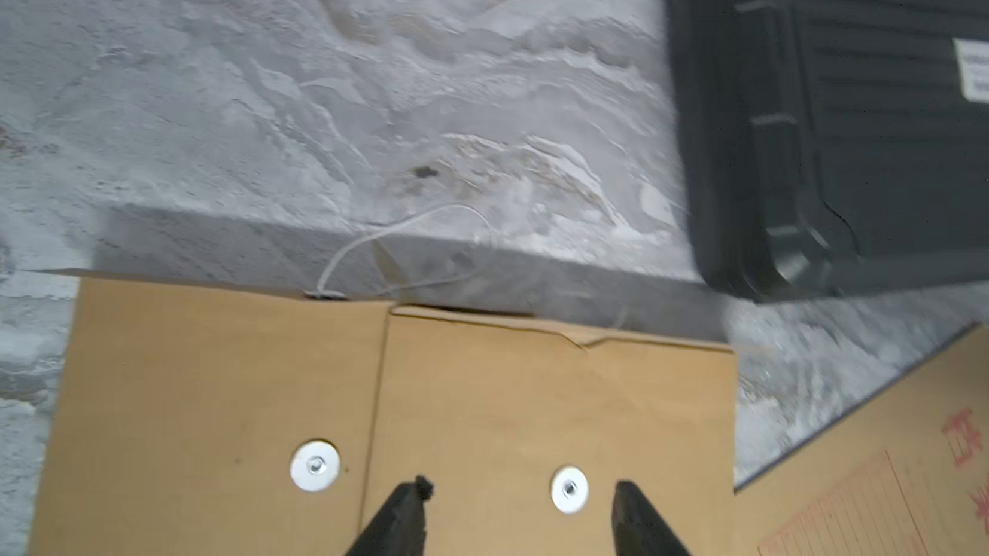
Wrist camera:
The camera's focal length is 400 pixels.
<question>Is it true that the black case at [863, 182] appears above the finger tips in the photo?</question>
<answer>Yes.</answer>
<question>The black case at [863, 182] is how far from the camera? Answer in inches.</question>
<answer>Looking through the camera, the black case is about 9.2 in away.</answer>
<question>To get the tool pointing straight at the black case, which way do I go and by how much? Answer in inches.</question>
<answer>To center the black case on the tool axis, the gripper moves 7.9 in right and 1.2 in up.</answer>
